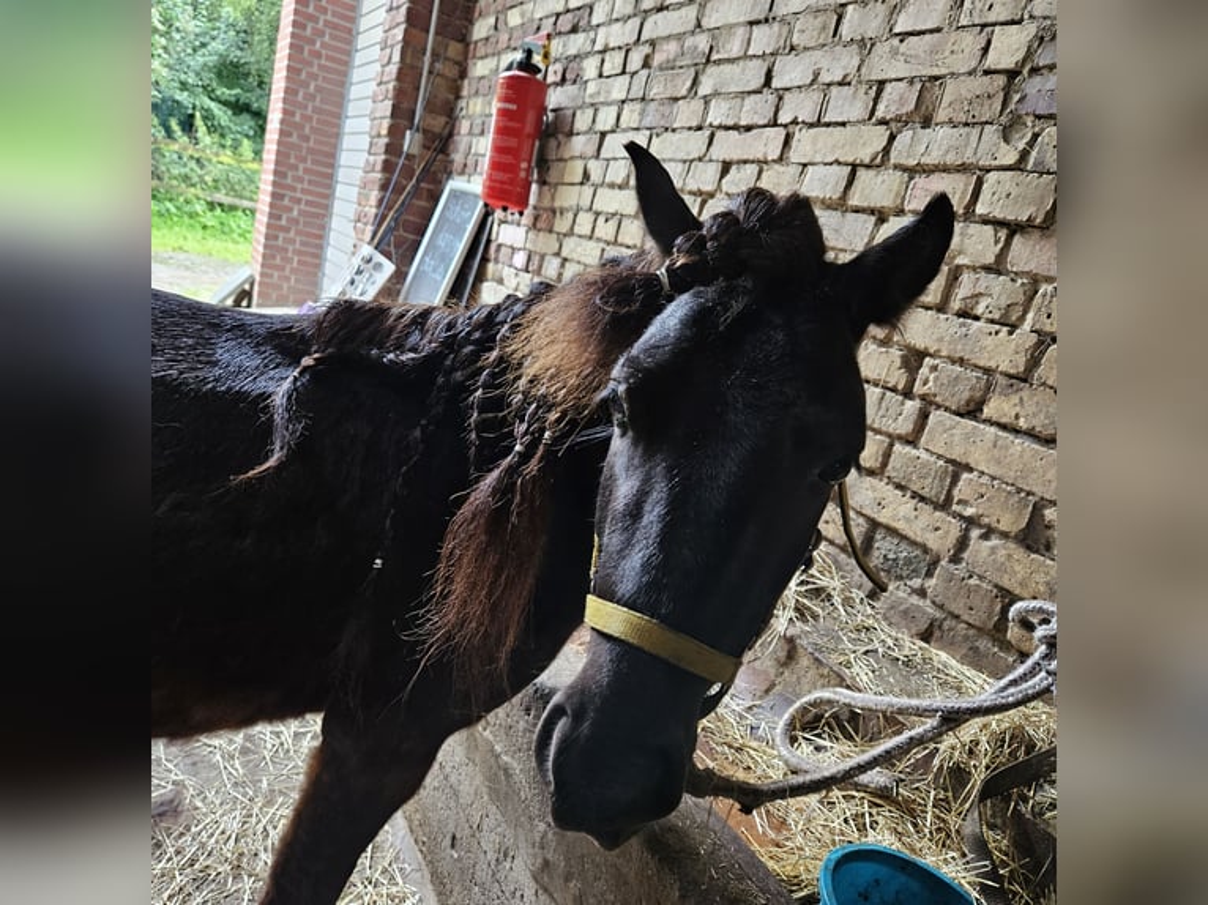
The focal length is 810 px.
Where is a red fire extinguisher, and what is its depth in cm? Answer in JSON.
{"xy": [516, 126], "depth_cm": 229.5}
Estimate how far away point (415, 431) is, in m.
0.741
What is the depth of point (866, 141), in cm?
141.1
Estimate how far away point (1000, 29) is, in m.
1.211
